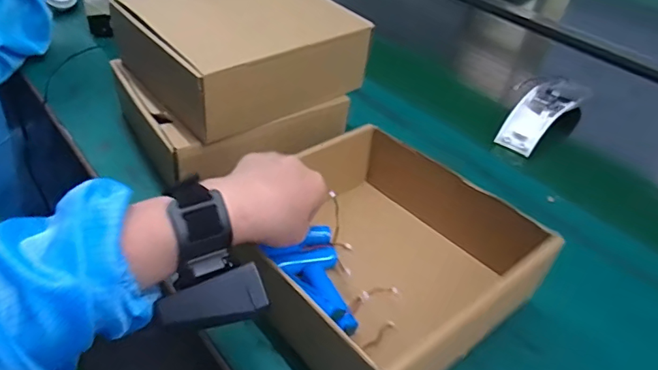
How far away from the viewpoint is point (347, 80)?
0.51 meters

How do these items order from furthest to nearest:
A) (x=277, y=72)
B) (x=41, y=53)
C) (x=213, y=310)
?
(x=41, y=53)
(x=277, y=72)
(x=213, y=310)

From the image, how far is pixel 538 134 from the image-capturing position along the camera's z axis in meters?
0.61

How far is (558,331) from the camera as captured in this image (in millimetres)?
447

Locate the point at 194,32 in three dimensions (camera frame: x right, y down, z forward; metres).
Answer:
(-0.145, -0.162, 0.516)

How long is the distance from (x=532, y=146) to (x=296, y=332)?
38.5 cm

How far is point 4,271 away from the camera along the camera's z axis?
0.24 metres

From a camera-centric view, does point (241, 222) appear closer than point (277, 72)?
Yes

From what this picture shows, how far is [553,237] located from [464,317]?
110 mm

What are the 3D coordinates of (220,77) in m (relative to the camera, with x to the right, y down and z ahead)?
(-0.093, -0.090, 0.410)

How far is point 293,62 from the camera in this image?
45.6cm

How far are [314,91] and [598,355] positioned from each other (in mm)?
333

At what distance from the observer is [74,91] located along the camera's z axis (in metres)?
0.59

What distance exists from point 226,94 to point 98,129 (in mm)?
233

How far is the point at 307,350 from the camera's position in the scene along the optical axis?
1.223 feet

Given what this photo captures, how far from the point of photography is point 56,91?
586 mm

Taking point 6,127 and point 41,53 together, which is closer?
point 41,53

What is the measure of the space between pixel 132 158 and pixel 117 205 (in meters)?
0.29

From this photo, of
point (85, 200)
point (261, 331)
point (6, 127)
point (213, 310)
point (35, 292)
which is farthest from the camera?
point (6, 127)

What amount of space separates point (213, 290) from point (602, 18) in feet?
5.85

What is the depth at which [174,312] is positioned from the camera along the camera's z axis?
304 mm

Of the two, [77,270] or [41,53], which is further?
[41,53]

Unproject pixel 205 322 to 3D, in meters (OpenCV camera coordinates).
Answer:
(-0.080, 0.088, 0.313)
